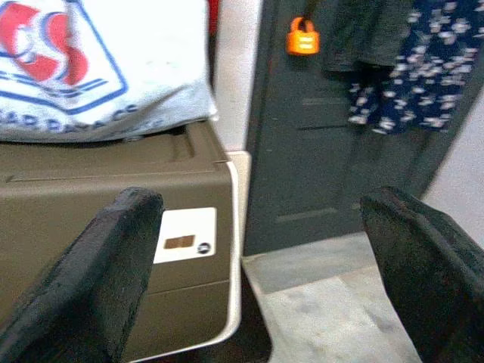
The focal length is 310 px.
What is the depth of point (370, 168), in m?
1.05
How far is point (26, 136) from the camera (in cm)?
27.1
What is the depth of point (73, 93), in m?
0.26
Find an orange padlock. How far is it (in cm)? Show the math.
Position in the image: (302, 37)
Endpoints: (302, 17), (302, 55)
Apparent span = 55 - 17 = 38 px
Real span: about 8.2 cm
Distance = focal length * real span / apparent span = 310 * 8.2 / 38 = 66.9 cm
